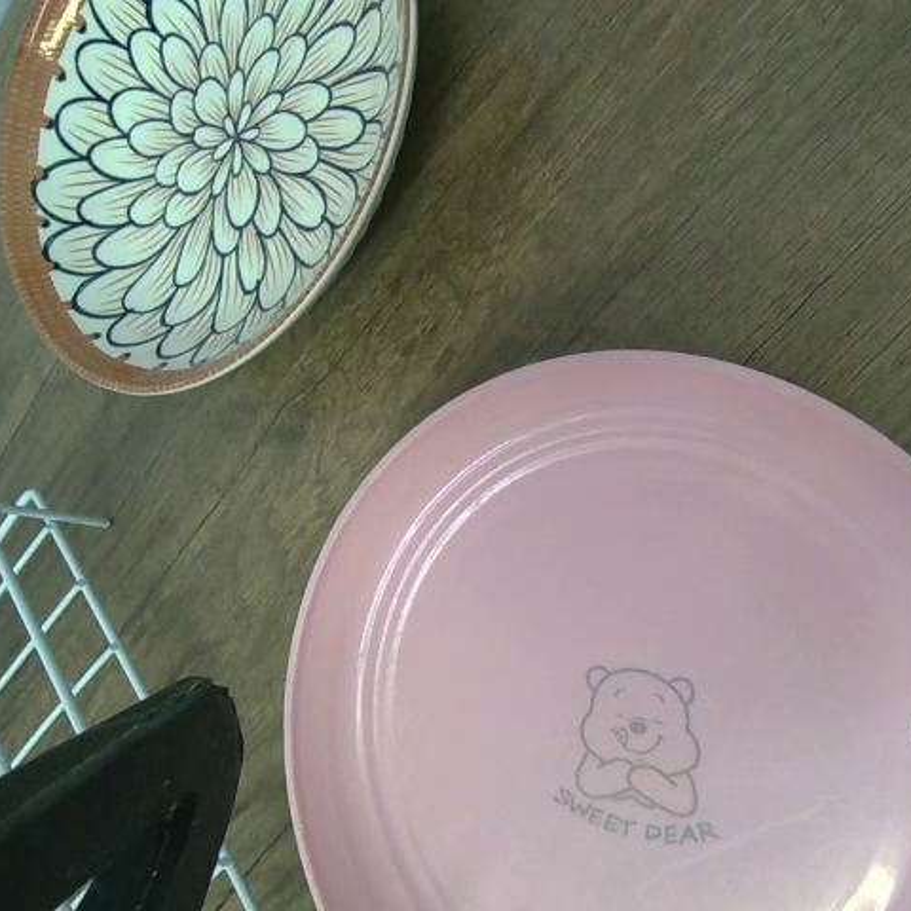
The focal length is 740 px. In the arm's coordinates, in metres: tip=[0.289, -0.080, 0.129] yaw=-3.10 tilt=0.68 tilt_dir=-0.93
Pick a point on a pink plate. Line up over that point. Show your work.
Pink plate: pixel (632, 617)
Where the gripper would land: (744, 634)
Gap right in the picture ≈ -0.030 m
Gap up in the picture ≈ 0.003 m
Picture right, in the arm's axes = (cos(yaw), sin(yaw)) = (cos(-3.10), sin(-3.10)) = (-0.999, -0.042)
Picture up, in the arm's axes = (-sin(yaw), cos(yaw)) = (0.042, -0.999)
Move = gap right × picture right + gap up × picture up = -0.030 × (-0.999, -0.042) + 0.003 × (0.042, -0.999) = (0.030, -0.002) m
Goal = tip + move = (0.289, -0.080) + (0.030, -0.002) = (0.319, -0.082) m
Distance to move = √(0.030² + (-0.002)²) = 0.030 m
Lined up before moving (within 0.02 m)? 0.030 ≥ 0.02, so no
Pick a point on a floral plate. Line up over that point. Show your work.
Floral plate: pixel (198, 156)
Where the gripper would land: (744, 634)
Gap right in the picture ≈ -0.212 m
Gap up in the picture ≈ 0.174 m
Picture right, in the arm's axes = (cos(yaw), sin(yaw)) = (cos(-3.10), sin(-3.10)) = (-0.999, -0.042)
Picture up, in the arm's axes = (-sin(yaw), cos(yaw)) = (0.042, -0.999)
Move = gap right × picture right + gap up × picture up = -0.212 × (-0.999, -0.042) + 0.174 × (0.042, -0.999) = (0.219, -0.165) m
Goal = tip + move = (0.289, -0.080) + (0.219, -0.165) = (0.508, -0.245) m
Distance to move = √(0.219² + (-0.165)²) = 0.274 m
Lined up before moving (within 0.02 m)? 0.274 ≥ 0.02, so no
